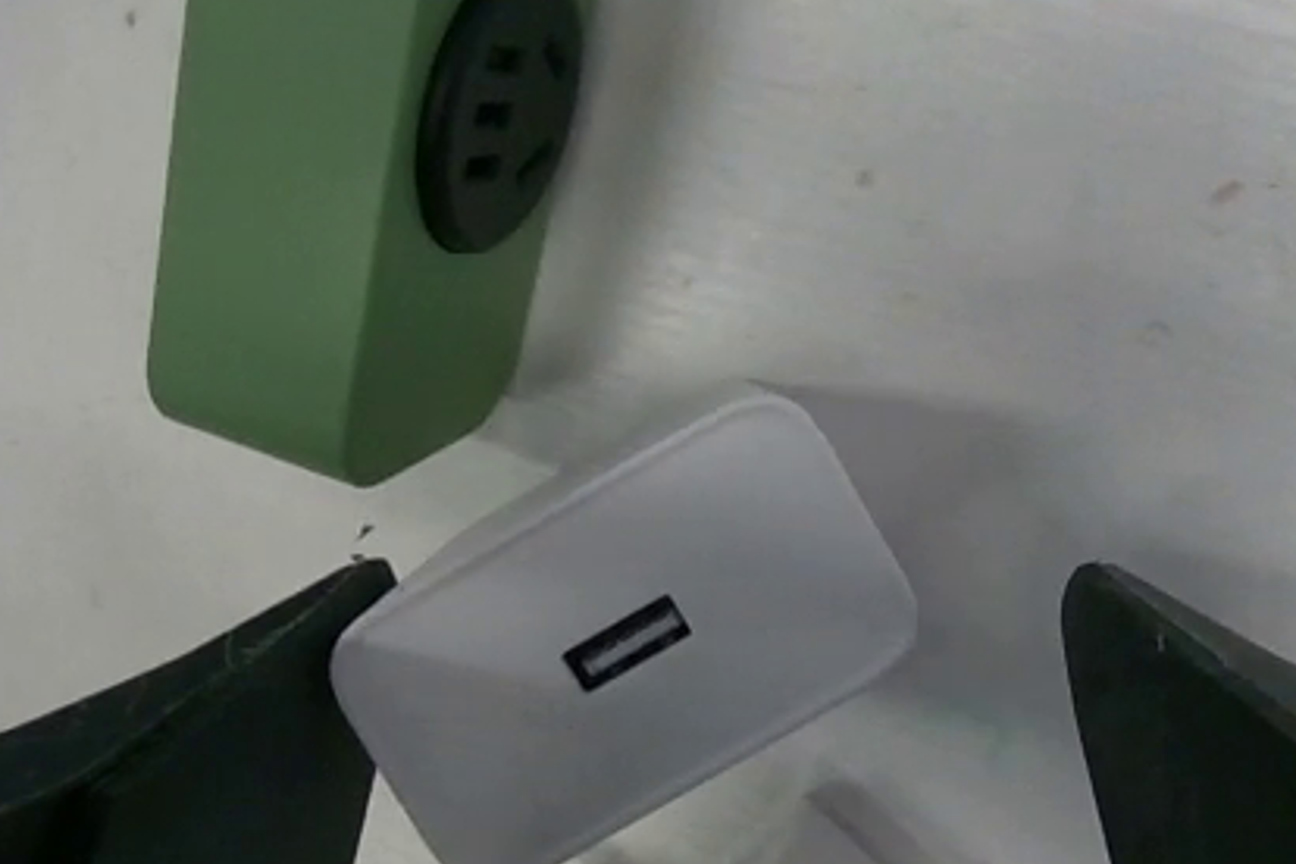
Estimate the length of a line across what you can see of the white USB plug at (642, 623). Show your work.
True span: about 5.5 cm
Edge pixels: (383, 771), (859, 500)
Span in pixels = sqrt((859 - 383)^2 + (771 - 500)^2) = 548 px
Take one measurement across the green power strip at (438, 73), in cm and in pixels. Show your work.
True span: about 4.7 cm
Edge pixels: (181, 45), (580, 89)
Span in pixels = sqrt((580 - 181)^2 + (89 - 45)^2) = 401 px
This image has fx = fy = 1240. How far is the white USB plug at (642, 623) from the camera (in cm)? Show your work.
Distance from the camera = focal length * true span / span in pixels = 1240 * 5.5 / 548 = 12.4 cm
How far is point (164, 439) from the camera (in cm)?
20.8
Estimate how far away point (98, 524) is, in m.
0.218
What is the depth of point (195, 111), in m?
0.134
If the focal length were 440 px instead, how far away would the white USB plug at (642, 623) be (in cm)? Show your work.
Distance from the camera = focal length * true span / span in pixels = 440 * 5.5 / 548 = 4.4 cm
